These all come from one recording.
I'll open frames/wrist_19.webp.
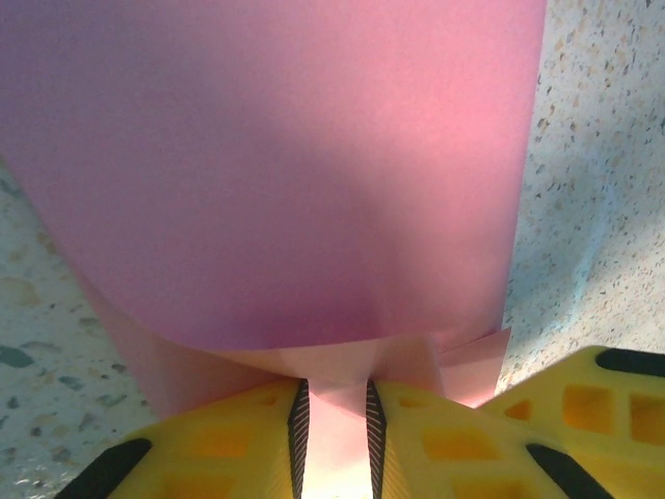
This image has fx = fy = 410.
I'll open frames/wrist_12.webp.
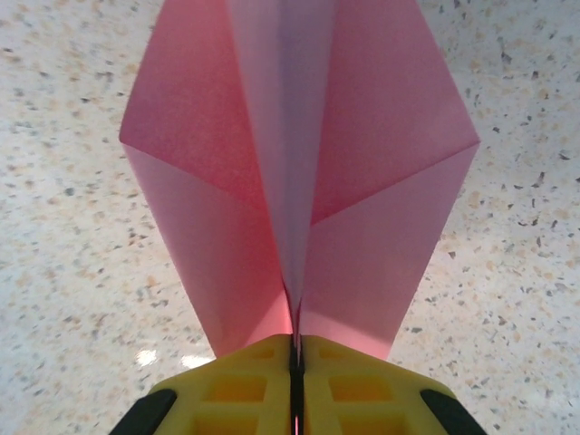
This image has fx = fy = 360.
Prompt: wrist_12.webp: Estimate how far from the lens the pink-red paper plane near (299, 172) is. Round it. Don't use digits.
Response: four inches

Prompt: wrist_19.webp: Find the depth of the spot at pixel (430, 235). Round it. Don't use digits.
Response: four inches

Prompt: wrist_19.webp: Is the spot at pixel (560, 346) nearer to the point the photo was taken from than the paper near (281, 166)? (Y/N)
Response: N

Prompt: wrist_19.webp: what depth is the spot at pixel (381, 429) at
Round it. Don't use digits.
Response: three inches

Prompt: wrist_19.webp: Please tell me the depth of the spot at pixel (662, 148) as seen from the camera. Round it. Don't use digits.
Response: six inches

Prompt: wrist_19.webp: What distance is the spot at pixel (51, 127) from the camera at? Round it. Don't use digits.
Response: two inches

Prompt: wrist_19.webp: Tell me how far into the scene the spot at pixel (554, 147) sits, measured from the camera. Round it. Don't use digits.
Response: four inches

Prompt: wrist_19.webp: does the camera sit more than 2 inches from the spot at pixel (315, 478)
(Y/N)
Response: Y

